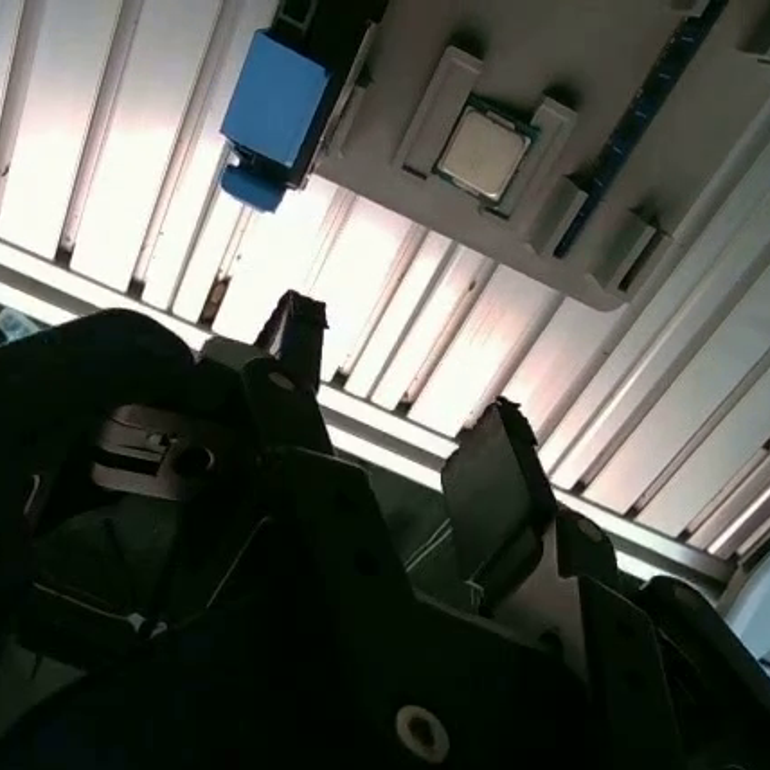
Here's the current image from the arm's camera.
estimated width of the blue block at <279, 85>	21 millimetres
